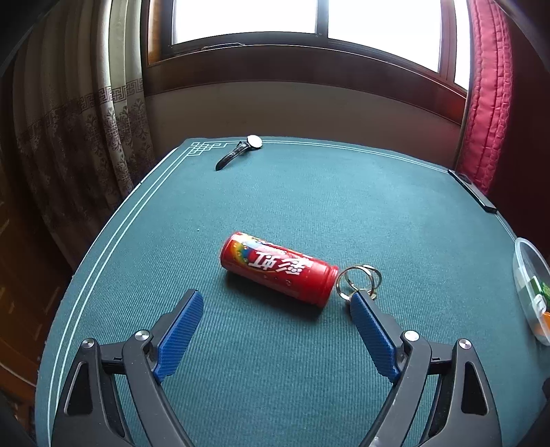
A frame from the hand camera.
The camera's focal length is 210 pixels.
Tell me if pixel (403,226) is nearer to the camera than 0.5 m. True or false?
true

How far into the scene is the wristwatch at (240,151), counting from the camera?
approx. 0.330 m

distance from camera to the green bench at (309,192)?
approx. 0.269 m

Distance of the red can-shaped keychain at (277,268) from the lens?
approx. 0.151 m

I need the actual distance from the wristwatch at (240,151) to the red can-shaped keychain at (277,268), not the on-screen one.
approx. 0.248 m

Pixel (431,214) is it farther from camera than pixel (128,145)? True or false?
false

